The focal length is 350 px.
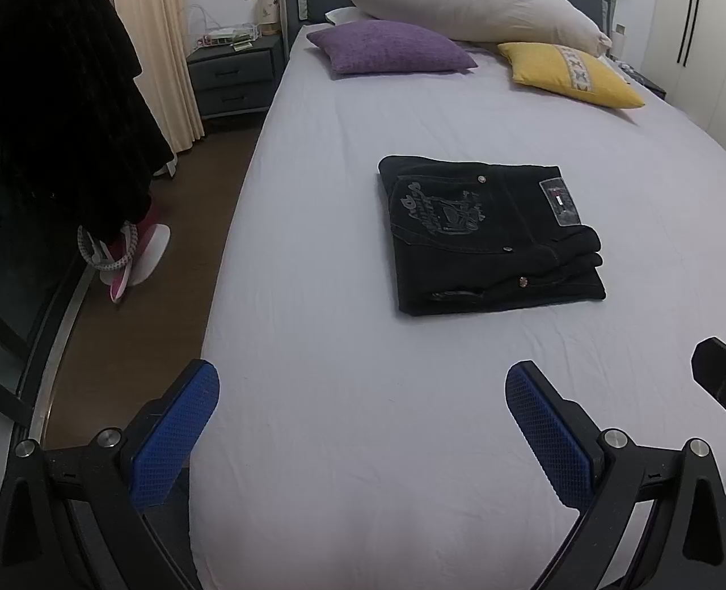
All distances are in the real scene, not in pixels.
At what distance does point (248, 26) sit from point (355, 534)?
2.280 meters

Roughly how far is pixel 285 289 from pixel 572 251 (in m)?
0.315

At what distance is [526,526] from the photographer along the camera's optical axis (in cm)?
19.8

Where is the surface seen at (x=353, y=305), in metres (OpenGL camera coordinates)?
(-0.009, -0.010, -0.331)

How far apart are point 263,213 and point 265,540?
0.370 m

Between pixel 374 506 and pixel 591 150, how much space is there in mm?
718

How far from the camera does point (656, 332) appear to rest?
0.295 meters

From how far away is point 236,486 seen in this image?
8.74 inches

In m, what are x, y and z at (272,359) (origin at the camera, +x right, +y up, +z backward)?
(-0.078, -0.056, -0.294)

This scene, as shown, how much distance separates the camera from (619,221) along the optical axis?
41.6 cm

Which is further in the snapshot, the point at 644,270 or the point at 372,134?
the point at 372,134

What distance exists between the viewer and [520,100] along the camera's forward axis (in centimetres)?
71.2

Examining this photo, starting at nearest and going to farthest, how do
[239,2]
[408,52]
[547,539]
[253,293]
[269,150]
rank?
[547,539] → [253,293] → [269,150] → [408,52] → [239,2]

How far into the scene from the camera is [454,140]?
1.835 ft

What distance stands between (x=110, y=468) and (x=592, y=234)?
0.460 metres

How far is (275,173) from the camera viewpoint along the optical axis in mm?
494

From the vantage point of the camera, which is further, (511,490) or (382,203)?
(382,203)

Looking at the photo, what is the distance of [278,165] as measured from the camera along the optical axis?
20.18 inches

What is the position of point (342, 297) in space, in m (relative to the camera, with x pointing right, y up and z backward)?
(-0.020, -0.002, -0.338)

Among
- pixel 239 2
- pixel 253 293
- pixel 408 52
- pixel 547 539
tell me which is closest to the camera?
pixel 547 539

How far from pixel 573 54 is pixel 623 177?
22.60 inches

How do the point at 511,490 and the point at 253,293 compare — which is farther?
the point at 253,293

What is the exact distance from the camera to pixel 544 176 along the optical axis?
1.329ft
